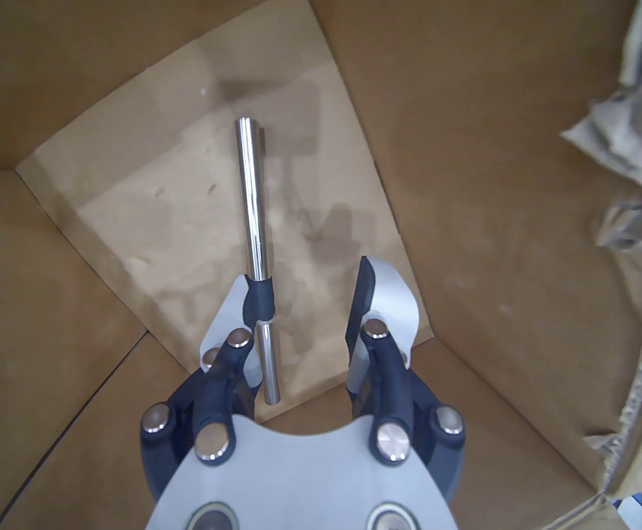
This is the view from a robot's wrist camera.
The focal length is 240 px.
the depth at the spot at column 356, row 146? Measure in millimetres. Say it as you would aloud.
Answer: one hundred seventy millimetres
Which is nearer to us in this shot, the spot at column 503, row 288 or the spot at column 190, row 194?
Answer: the spot at column 503, row 288
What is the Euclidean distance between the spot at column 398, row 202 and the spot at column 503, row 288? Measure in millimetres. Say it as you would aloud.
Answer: eighty-seven millimetres
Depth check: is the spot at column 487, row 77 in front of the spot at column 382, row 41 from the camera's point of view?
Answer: yes
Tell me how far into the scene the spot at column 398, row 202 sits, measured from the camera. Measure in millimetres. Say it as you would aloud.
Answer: one hundred seventy millimetres
